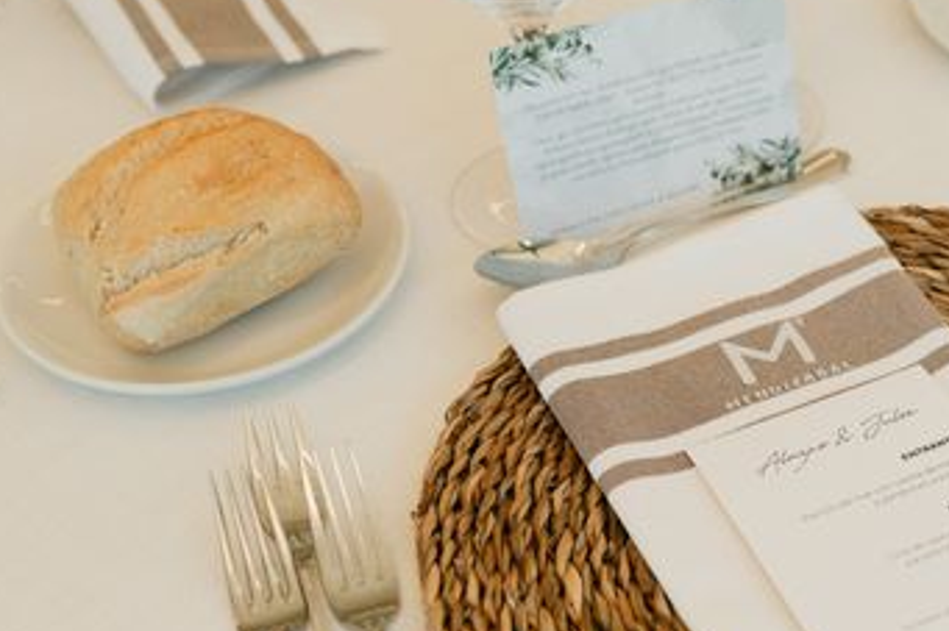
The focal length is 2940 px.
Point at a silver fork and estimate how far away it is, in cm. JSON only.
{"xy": [279, 629], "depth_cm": 104.4}
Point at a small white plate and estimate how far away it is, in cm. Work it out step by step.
Pixel: (224, 348)
Edge pixels: (6, 332), (393, 287)
Span in the image = √((393 - 6)² + (332 - 287)²) = 390 px
Physical span ≈ 15.6 cm
Depth = focal length · physical span / span in the image = 2940 · 15.6 / 390 = 117.6 cm
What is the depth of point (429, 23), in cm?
136.8
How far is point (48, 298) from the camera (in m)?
1.183
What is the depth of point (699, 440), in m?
1.092
